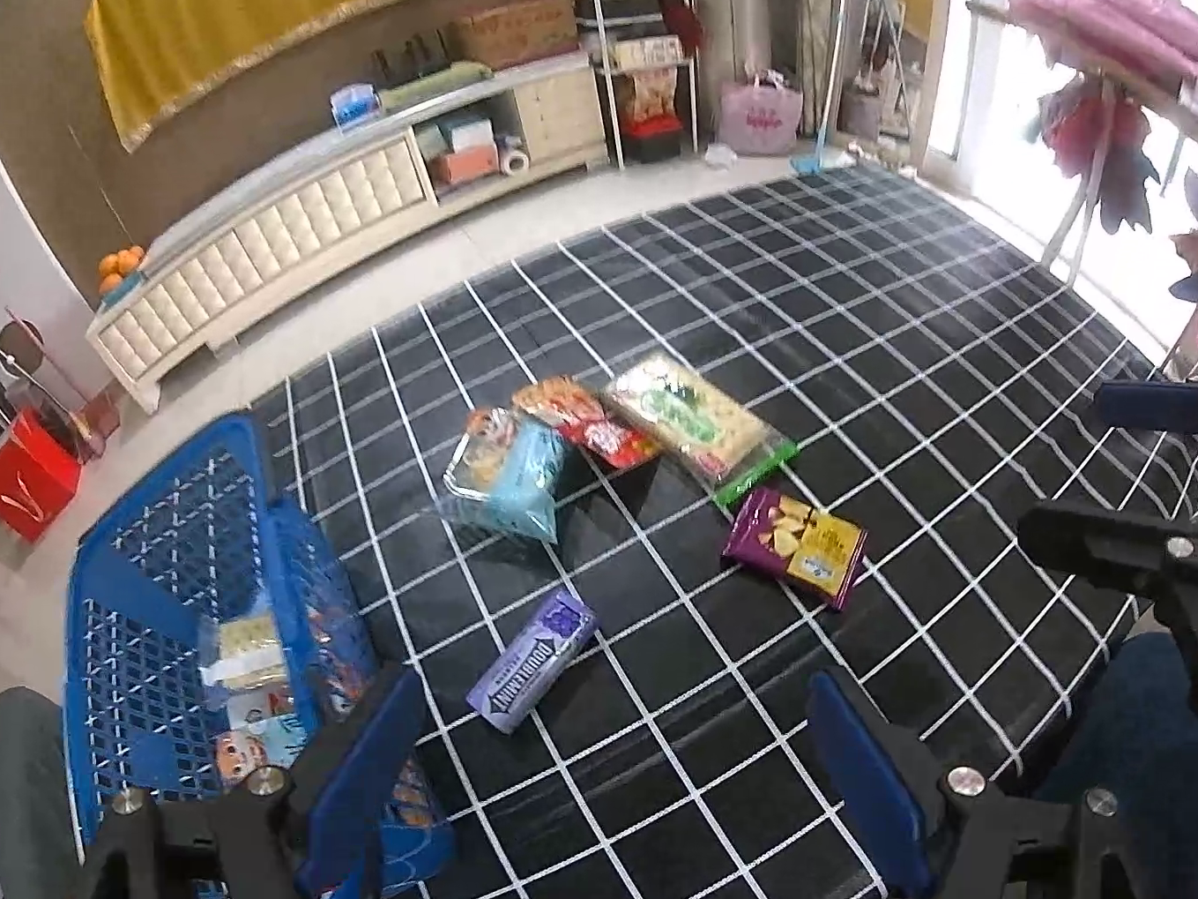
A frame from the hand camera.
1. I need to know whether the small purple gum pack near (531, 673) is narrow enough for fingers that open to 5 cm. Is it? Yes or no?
Yes.
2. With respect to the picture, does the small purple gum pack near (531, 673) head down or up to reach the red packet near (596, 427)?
Up.
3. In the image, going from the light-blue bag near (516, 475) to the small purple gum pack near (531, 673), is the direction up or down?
Down.
